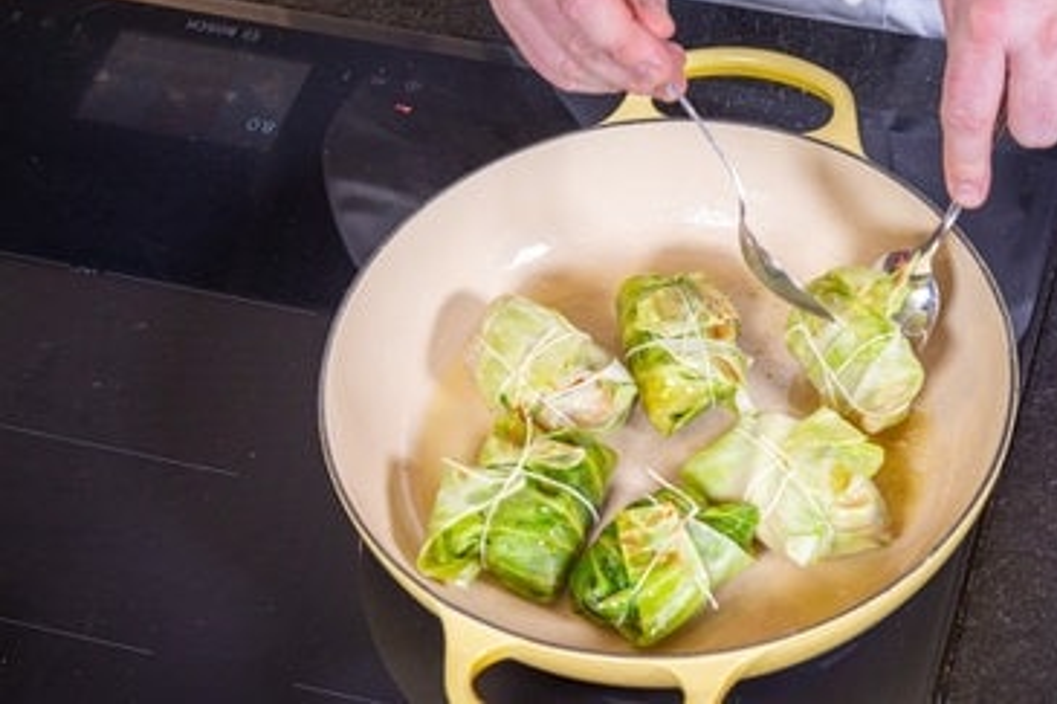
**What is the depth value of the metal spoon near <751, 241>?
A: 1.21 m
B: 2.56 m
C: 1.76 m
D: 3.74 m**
A

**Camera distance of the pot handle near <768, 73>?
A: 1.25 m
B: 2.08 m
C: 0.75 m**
A

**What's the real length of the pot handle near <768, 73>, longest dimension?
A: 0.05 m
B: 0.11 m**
B

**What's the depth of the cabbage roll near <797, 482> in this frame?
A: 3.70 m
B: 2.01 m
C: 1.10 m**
C

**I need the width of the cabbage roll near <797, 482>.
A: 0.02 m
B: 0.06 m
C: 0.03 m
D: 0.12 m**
B

